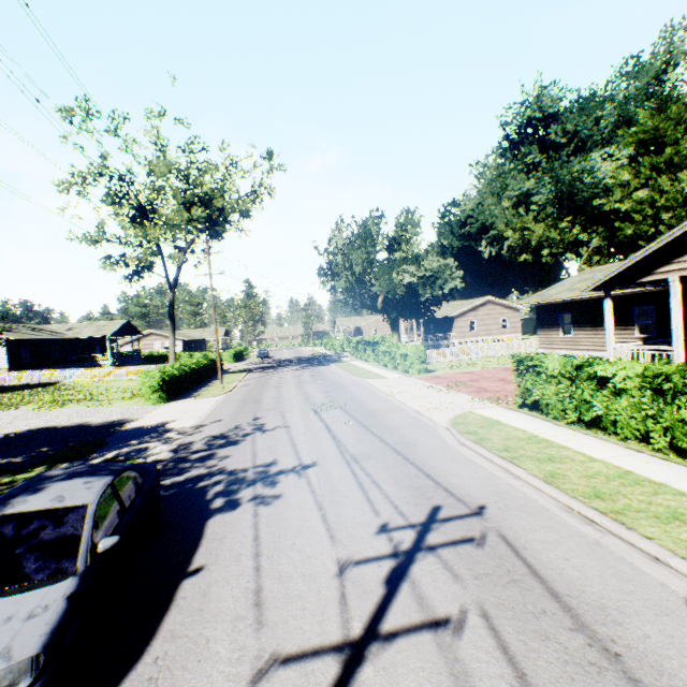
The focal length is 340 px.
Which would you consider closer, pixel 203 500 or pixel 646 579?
pixel 646 579

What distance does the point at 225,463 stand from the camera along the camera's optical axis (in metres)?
10.1

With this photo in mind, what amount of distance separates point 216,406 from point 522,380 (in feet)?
49.7

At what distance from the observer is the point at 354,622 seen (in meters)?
4.21

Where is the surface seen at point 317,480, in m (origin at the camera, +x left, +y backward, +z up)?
(0.64, -8.38, -3.34)

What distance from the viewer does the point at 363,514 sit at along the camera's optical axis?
664 centimetres

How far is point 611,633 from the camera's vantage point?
3.79 meters

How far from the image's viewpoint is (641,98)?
44.7 m

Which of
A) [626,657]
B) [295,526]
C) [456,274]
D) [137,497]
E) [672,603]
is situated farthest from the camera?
[456,274]

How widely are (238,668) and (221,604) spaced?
106cm

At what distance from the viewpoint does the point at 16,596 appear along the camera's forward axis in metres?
3.60

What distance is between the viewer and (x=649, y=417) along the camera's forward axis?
8.77m

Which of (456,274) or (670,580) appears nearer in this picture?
(670,580)

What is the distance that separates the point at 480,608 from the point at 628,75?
6852cm

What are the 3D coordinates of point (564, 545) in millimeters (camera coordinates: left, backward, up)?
(-3402, -5297, -3120)

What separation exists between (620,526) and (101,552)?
24.8ft

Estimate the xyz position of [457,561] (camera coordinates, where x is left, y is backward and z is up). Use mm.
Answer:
(-1704, -5121, -3257)

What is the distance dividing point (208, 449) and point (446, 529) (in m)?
8.36

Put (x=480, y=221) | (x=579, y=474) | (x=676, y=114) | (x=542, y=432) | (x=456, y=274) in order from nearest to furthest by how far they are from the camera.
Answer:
1. (x=579, y=474)
2. (x=542, y=432)
3. (x=456, y=274)
4. (x=676, y=114)
5. (x=480, y=221)

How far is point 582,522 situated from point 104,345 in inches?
2517

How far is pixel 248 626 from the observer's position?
4.29 m

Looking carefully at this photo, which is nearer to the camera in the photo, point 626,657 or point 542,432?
point 626,657

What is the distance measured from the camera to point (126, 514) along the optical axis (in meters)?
5.29
